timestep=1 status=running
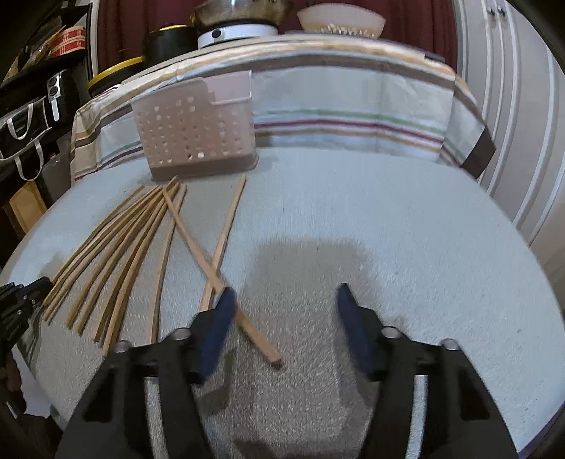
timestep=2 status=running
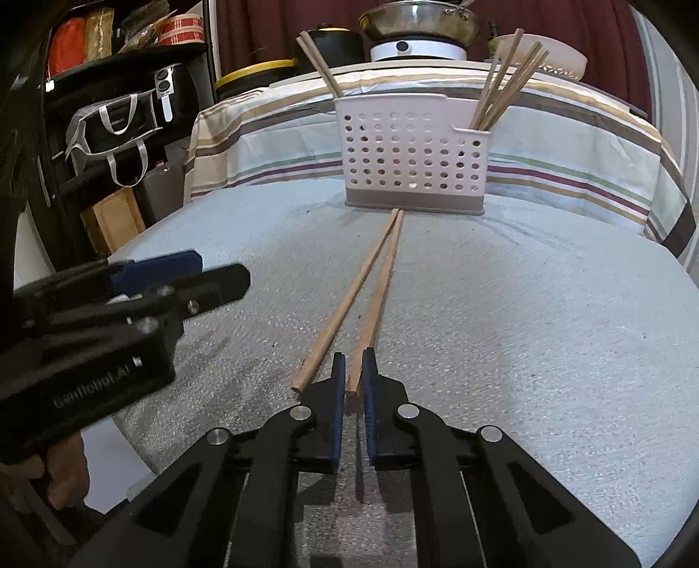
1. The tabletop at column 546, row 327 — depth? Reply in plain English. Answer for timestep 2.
Looks like 14.9 centimetres.
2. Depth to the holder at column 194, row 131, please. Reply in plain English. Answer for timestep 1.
Somewhere near 25.6 centimetres.
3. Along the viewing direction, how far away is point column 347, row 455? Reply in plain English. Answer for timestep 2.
Roughly 10.8 centimetres.
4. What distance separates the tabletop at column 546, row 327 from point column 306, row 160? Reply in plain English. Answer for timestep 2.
They're about 57.8 centimetres apart.
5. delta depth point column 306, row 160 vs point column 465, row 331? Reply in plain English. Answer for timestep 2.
By about 40.0 centimetres.
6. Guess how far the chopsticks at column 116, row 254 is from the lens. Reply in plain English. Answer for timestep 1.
I'd say 17.5 centimetres.
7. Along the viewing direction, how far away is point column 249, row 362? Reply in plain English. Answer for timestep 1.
It's 11.2 centimetres away.
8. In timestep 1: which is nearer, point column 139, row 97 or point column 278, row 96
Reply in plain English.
The closer one is point column 139, row 97.
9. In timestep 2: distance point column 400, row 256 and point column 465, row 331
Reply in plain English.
9.9 centimetres
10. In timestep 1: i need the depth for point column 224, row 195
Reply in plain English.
The depth is 25.0 centimetres.
